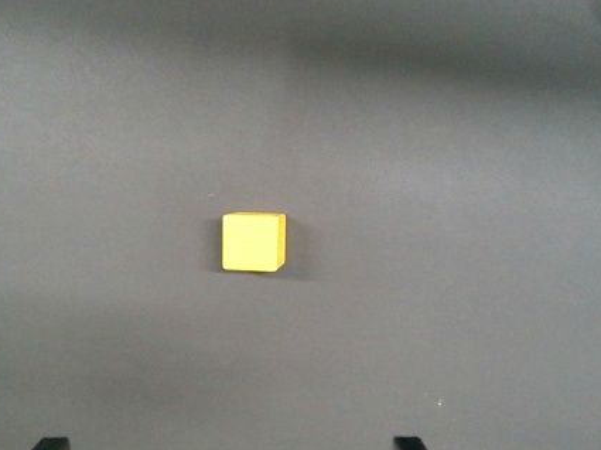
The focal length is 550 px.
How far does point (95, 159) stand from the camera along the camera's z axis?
0.53m

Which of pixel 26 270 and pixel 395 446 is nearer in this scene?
pixel 395 446

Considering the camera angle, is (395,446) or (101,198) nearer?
(395,446)

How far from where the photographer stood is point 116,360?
542 millimetres

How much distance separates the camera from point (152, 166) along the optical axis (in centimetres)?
53.0

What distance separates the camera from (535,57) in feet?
1.73

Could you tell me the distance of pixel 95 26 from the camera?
522mm

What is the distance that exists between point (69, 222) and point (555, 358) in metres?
0.50

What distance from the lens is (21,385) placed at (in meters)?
0.54

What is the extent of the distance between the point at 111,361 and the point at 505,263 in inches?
15.89

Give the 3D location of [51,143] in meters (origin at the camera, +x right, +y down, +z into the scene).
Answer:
(-0.246, -0.080, 0.528)

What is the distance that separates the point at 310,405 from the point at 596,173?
35.0cm

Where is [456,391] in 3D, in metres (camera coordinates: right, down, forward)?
(0.154, 0.166, 0.545)

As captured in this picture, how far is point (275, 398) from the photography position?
54.5 centimetres

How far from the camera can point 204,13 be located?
0.52 m

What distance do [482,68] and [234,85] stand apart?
0.23m

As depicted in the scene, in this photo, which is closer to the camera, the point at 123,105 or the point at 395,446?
the point at 395,446

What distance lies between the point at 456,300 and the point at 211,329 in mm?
242

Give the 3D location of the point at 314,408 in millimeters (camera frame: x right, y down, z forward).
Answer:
(14, 186, 546)

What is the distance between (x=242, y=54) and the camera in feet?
1.72

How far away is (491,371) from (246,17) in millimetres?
414
